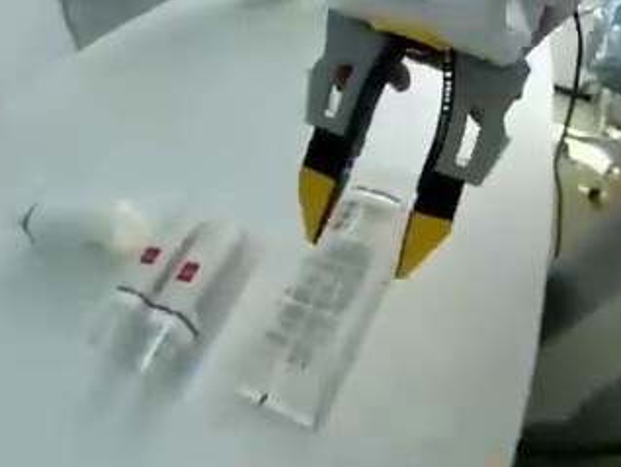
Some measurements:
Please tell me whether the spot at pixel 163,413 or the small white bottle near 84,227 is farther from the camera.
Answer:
small white bottle near 84,227
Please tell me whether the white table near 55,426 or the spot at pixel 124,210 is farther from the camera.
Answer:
spot at pixel 124,210
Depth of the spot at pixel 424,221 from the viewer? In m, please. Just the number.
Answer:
0.196
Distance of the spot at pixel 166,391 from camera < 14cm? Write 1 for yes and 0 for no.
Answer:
0
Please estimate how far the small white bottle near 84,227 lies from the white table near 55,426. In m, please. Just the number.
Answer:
0.156
